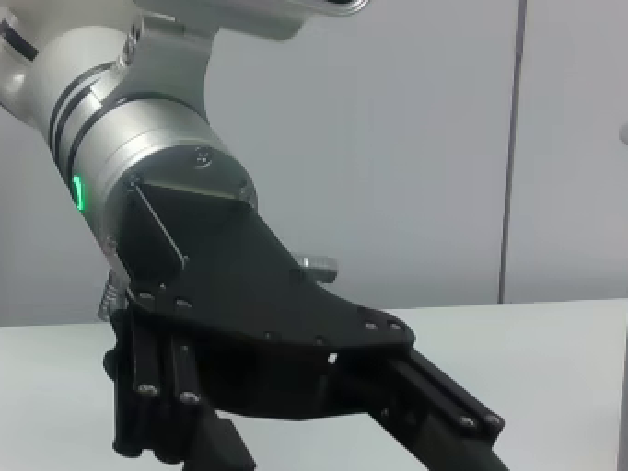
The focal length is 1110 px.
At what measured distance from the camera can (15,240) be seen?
77.8cm

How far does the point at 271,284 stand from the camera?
0.333 meters

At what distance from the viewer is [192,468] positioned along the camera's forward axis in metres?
0.275

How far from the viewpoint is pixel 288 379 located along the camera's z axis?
12.38 inches

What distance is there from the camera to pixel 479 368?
0.671 meters

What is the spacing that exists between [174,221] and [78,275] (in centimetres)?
45.7

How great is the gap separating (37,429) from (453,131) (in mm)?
357

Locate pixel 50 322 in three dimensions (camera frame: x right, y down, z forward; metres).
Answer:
(-0.191, 0.063, 0.796)

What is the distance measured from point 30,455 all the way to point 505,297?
39.2 centimetres

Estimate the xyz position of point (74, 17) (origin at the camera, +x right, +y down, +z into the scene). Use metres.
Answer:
(-0.092, -0.084, 0.429)

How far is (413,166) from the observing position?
2.581 feet

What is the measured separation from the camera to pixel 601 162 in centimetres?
80.0

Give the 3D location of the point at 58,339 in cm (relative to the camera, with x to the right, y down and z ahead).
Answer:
(-16.7, 6.8, 71.5)

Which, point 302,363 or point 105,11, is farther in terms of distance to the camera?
point 105,11

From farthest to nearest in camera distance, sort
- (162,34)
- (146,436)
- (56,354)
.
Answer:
(56,354), (162,34), (146,436)

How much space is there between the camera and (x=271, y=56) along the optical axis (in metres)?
0.754

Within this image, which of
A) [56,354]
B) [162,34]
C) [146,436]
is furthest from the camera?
[56,354]

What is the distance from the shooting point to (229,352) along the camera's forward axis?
309mm

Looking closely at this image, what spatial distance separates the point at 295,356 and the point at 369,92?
478mm

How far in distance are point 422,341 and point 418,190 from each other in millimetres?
127

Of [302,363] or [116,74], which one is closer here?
[302,363]

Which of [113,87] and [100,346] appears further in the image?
[100,346]

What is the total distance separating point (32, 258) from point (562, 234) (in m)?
0.377
